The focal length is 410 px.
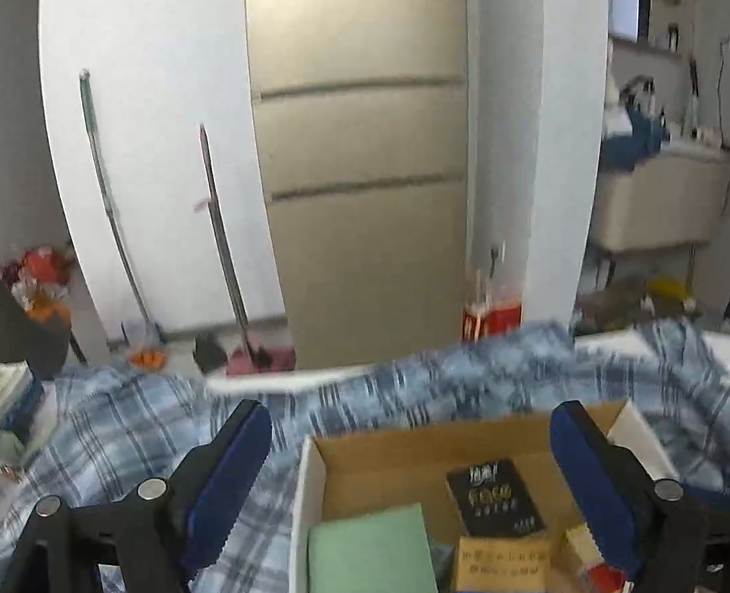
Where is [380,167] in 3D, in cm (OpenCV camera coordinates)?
(3.3, -31.5, 97.1)

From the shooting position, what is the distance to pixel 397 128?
92.7cm

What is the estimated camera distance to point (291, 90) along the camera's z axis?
2.782ft

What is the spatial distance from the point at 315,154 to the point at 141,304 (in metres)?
1.120

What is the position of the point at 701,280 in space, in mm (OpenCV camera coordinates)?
(1750, -82, 1620)

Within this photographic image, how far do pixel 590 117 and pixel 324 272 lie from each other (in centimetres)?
92.8

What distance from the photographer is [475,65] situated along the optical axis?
1329 mm

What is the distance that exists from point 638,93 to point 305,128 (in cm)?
141.9

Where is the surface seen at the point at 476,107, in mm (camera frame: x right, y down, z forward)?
(413, -726, 1417)

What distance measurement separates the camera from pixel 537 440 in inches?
10.71

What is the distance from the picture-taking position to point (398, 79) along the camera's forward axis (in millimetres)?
865

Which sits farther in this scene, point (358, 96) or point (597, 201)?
point (597, 201)

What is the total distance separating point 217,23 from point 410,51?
2.523 ft

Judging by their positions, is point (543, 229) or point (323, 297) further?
point (543, 229)

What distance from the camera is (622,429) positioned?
25.8cm

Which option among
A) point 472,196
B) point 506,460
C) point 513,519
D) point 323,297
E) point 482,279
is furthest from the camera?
point 472,196

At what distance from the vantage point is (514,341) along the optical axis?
40.5 cm

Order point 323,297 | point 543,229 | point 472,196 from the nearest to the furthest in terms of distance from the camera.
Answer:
point 323,297
point 543,229
point 472,196

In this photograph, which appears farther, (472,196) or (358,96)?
(472,196)

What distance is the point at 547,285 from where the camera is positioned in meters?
1.335

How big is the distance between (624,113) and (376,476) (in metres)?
1.357

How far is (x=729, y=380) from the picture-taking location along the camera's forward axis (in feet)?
0.847

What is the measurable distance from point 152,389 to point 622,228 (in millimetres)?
1461
